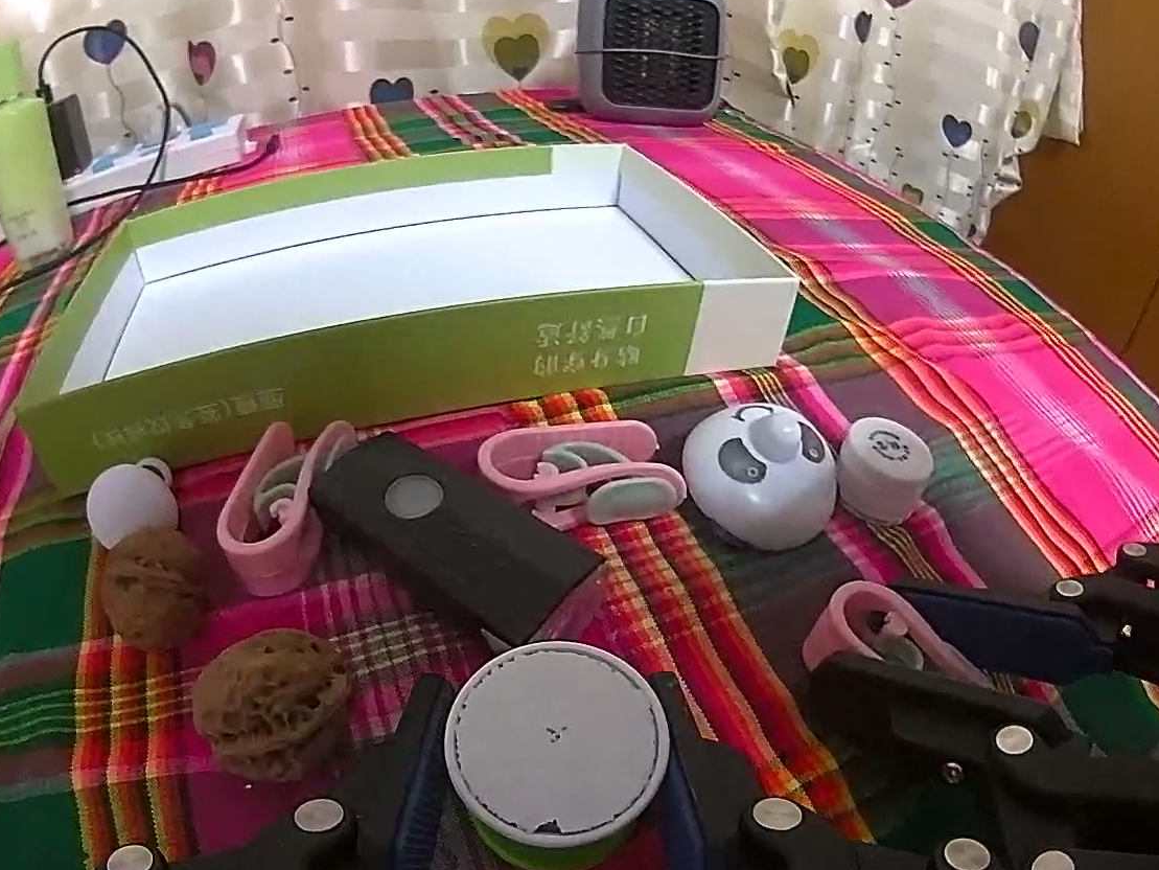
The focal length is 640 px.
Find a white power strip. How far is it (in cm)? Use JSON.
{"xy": [180, 154], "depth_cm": 35.0}
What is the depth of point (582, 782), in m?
0.088
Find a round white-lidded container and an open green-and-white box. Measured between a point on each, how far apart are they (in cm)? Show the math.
Round white-lidded container: pixel (555, 742), depth ≈ 9.2 cm
Open green-and-white box: pixel (377, 363), depth ≈ 16.4 cm
Gap in the image plane ≈ 8.9 cm
Depth gap = 16.4 - 9.2 = 7.2 cm
Distance = √(gap in the image plane² + depth gap²) = √(8.9² + 7.2²) = 11.4 cm
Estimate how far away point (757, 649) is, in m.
0.137
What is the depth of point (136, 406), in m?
0.145
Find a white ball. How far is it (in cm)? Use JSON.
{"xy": [131, 504], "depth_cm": 13.5}
